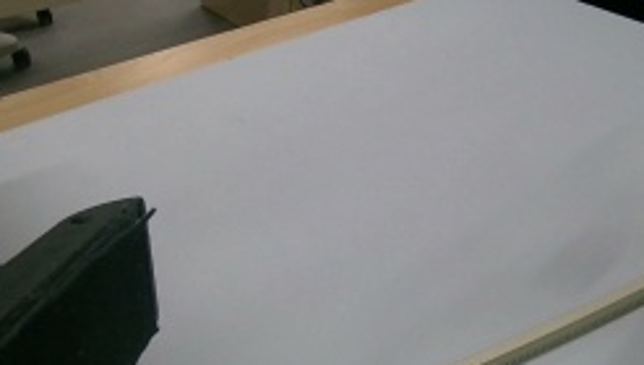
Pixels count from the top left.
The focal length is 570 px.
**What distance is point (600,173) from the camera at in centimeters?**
37.9 cm

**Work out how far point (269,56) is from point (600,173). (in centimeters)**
29.9 cm

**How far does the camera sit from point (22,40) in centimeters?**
198.1 cm

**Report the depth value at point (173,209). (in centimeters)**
35.4 cm

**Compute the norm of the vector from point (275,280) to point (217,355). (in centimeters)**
5.3 cm

